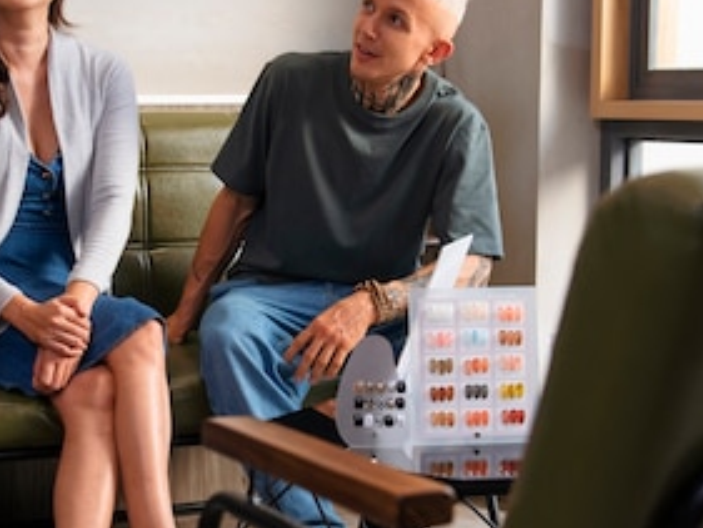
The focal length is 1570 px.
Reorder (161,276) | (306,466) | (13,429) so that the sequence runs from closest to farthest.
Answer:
1. (306,466)
2. (13,429)
3. (161,276)

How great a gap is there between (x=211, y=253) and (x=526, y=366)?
1.04 meters

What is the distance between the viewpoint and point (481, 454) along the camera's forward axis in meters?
2.45

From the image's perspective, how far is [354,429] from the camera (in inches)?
99.8

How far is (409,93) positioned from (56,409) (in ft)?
3.24

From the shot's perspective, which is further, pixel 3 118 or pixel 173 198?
pixel 173 198

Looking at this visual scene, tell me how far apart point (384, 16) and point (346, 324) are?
615 millimetres

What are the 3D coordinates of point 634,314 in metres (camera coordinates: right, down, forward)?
(0.20, 0.03, 1.11)

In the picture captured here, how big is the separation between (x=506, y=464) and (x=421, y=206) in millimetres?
909

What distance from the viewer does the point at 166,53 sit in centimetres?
385

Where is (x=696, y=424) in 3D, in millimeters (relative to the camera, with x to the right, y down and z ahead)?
(245, 114, 1143)

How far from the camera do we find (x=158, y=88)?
3845mm

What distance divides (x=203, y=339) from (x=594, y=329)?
1.94 metres

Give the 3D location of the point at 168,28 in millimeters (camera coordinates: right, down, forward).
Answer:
(-449, -578, 3846)

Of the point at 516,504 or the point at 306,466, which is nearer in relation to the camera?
the point at 516,504

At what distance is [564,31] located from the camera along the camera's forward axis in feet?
12.8

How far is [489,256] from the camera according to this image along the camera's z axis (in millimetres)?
3221

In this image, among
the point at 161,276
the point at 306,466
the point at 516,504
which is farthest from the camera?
the point at 161,276

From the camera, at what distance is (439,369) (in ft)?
8.00

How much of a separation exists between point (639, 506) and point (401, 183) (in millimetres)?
2111

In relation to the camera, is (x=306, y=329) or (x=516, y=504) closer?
(x=516, y=504)

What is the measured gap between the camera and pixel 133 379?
9.18ft

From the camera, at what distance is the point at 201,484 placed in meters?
3.85
